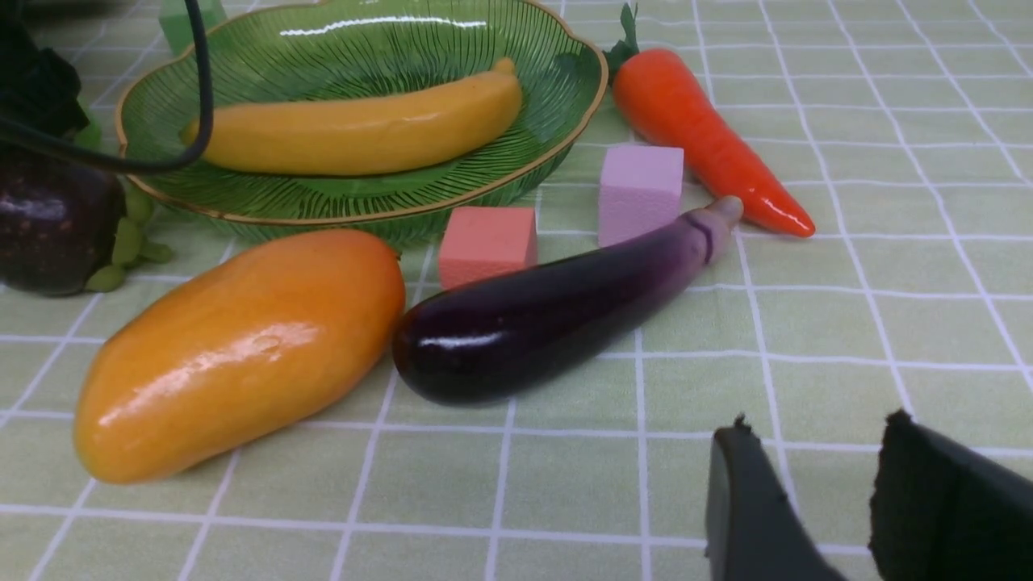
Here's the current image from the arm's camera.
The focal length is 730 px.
Q: Suppose a gust pushed the green cube at (173,33) rightward in the camera's view. Would that bring it nearer to the eggplant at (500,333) side to side?
A: yes
Q: An arm moving in from the image's left side grabs the first object it reaches horizontally. Which is it, the green cube at (173,33) or the eggplant?
A: the green cube
Q: With fake shallow focus locked on the nearest part of the scene, which of the eggplant or the green cube at (173,33) would look crisper?
A: the eggplant
Q: Suppose a haze effect is added that grows stronger toward the top of the picture; which of the eggplant or the green cube at (173,33) looks hazier?
A: the green cube
